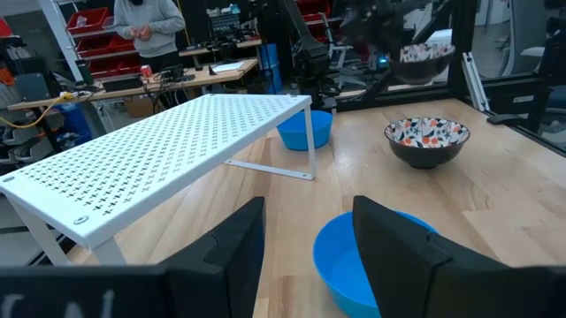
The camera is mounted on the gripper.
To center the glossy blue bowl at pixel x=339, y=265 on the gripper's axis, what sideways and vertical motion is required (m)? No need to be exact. Jog 0.04 metres to the right and 0.15 metres down.
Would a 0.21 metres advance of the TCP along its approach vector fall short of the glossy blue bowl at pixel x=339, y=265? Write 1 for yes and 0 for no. 0
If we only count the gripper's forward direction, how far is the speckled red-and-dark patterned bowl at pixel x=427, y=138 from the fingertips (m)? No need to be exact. 0.37 metres from the fingertips.
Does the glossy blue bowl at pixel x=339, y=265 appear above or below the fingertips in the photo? The glossy blue bowl at pixel x=339, y=265 appears below the fingertips in the photo.
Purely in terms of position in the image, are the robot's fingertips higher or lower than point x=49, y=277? In the image, the robot's fingertips appear higher than point x=49, y=277.
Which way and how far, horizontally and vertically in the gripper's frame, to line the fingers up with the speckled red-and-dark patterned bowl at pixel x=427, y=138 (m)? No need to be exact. The alignment correction needed for the speckled red-and-dark patterned bowl at pixel x=427, y=138 in the gripper's own frame is 0.23 metres to the right and 0.07 metres down.
